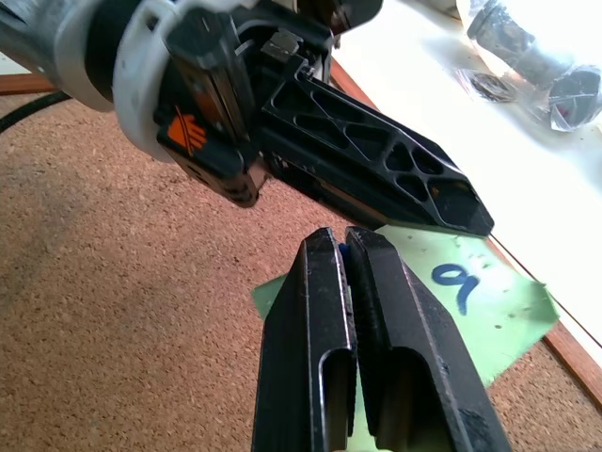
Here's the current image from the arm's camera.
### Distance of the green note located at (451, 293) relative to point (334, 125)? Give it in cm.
5.7 cm

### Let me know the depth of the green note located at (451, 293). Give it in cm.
10.0 cm

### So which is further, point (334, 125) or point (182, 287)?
Point (182, 287)

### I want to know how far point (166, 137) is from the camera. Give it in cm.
10.7 cm

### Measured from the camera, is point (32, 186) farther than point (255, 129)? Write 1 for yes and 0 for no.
1

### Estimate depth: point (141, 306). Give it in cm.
16.7 cm

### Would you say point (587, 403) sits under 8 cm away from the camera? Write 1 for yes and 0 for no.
0

